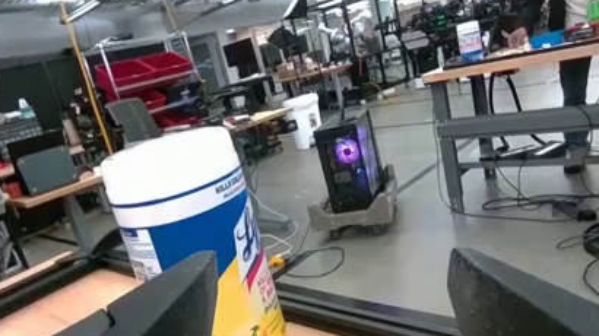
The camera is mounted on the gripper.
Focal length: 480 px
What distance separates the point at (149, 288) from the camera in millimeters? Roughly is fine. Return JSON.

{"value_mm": 81}

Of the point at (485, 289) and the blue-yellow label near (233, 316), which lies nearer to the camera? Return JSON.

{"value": "point at (485, 289)"}

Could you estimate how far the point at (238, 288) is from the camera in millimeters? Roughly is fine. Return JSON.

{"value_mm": 368}

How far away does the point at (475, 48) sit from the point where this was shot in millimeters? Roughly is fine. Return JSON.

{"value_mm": 2281}

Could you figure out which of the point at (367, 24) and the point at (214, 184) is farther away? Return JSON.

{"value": "point at (367, 24)"}

